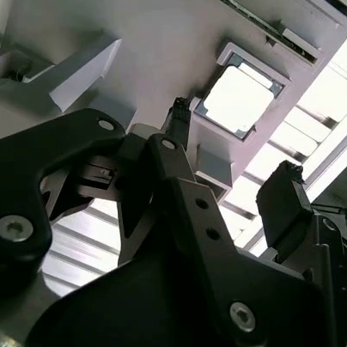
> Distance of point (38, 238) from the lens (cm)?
I'd say 6.6 cm.
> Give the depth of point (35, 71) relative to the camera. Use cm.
Roughly 26.5 cm from the viewpoint.
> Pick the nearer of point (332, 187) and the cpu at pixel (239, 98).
Looks like the cpu at pixel (239, 98).
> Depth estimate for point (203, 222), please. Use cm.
Approximately 8.2 cm.
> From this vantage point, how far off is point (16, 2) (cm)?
I'd say 25.2 cm.
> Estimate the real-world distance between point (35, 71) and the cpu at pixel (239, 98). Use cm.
Roughly 15.4 cm in a straight line.
